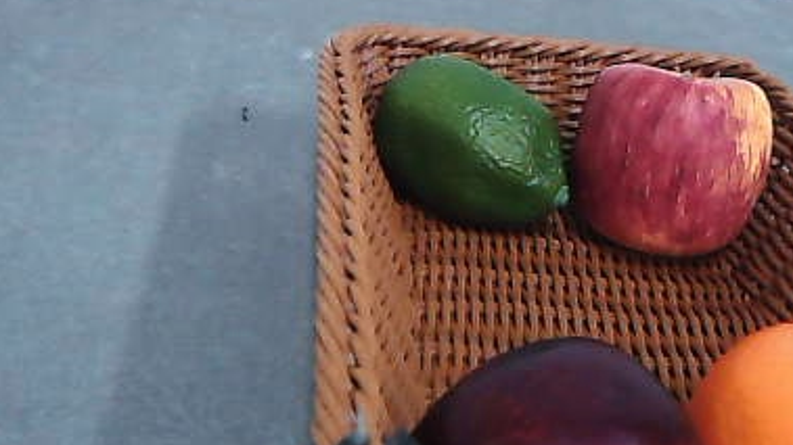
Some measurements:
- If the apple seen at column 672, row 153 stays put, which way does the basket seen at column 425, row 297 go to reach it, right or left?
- Right
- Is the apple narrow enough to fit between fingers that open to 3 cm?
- No
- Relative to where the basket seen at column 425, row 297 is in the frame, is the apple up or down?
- Up
